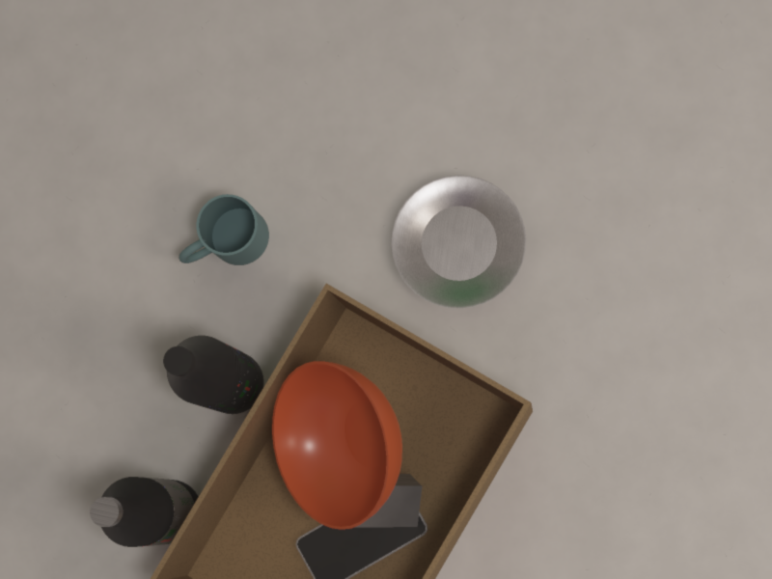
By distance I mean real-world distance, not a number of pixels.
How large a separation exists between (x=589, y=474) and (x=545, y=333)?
173 mm

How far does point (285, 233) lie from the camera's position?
202.9cm

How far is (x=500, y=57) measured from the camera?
2.031 m

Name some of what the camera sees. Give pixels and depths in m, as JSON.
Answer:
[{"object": "plate", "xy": [458, 241], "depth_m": 2.003}, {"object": "bowl", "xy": [336, 443], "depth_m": 1.893}]

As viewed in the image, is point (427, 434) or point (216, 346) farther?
point (427, 434)

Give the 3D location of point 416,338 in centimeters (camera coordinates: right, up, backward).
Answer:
(3.3, -5.3, -182.5)

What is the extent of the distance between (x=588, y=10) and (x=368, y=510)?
2.190 ft

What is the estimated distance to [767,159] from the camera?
1.983 metres

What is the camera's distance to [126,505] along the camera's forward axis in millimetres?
1740

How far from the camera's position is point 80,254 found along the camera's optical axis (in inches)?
80.72

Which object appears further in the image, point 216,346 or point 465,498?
point 465,498

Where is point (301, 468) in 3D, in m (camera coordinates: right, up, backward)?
(-0.095, -0.202, -1.888)

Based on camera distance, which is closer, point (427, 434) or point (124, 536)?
point (124, 536)

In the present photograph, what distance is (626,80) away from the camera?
2.012 meters

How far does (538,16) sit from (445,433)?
517 mm

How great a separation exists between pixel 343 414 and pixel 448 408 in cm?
15.6

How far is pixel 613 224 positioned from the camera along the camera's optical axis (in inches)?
78.40

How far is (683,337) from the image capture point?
77.40 inches
